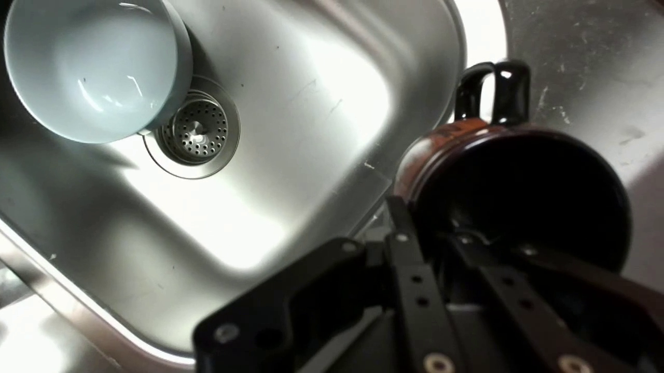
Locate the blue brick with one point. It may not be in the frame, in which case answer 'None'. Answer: None
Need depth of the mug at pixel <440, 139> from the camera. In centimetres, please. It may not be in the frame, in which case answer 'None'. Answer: 17.0 cm
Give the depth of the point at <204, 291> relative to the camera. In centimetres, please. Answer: 39.1 cm
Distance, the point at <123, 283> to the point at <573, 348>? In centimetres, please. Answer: 36.1 cm
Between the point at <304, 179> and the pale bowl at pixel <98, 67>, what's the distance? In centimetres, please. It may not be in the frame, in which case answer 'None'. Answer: 26.5 cm
